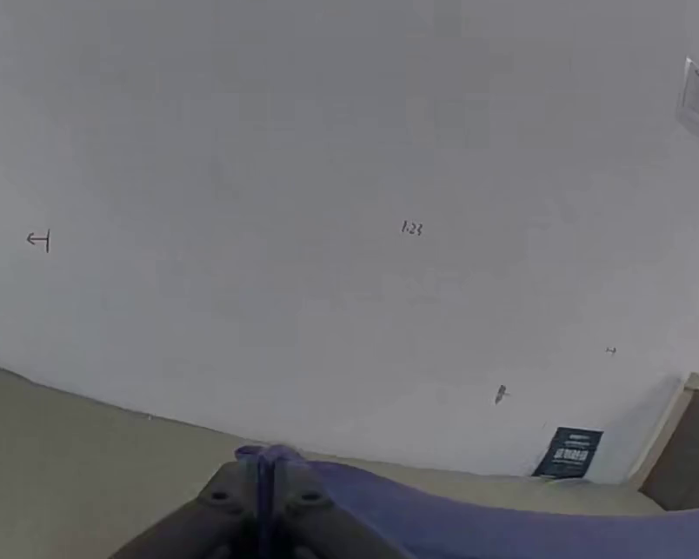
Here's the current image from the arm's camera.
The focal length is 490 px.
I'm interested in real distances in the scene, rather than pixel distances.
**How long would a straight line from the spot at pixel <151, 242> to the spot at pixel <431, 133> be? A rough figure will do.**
52 cm

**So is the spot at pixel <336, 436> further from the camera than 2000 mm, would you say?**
nope

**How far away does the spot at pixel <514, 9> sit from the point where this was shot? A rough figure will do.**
81 cm

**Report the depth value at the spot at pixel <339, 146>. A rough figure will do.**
81 cm

